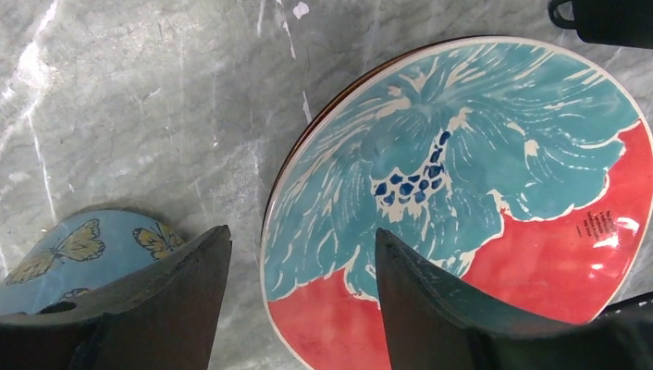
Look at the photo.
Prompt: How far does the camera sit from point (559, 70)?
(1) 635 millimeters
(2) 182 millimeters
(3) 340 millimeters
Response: 2

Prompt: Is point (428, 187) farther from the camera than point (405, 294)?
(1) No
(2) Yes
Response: 2

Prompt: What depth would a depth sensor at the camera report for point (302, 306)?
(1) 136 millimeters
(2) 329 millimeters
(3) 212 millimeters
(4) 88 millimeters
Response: 3

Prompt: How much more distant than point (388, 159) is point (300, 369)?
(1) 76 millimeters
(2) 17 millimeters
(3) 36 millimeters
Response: 1

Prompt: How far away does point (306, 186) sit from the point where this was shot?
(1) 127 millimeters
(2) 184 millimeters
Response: 2

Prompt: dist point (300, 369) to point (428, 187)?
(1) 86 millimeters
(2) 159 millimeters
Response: 2

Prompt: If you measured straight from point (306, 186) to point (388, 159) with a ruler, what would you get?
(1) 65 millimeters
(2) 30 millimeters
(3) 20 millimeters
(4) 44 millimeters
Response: 4

